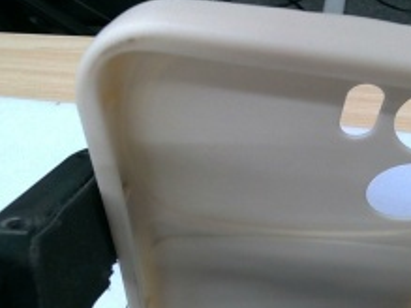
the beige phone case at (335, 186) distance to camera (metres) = 0.08
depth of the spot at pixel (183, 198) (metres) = 0.08
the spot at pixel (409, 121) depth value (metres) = 0.27
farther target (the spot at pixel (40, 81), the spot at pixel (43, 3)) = spot at pixel (43, 3)
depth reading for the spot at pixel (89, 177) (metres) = 0.08
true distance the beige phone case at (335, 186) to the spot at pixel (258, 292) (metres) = 0.04
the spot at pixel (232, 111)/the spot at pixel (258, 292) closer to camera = spot at pixel (232, 111)
